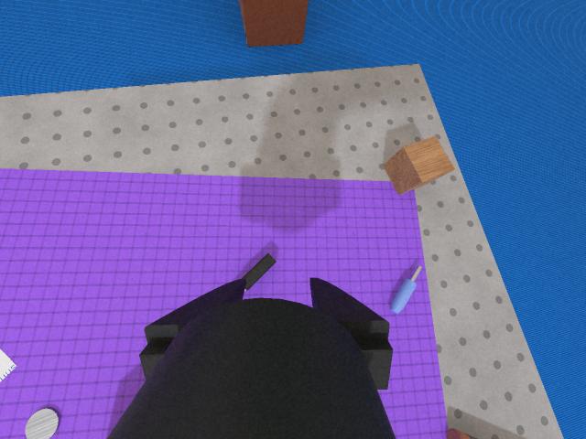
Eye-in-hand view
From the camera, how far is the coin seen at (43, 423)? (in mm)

Around 144 millimetres

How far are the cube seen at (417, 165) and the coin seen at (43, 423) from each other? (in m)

Around 0.344 metres

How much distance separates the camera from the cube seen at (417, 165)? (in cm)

Around 18.0 centimetres

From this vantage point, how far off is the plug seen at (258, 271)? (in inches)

Around 6.7 inches

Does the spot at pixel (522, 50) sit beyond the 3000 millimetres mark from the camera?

No

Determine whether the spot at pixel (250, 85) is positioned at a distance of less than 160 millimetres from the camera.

No

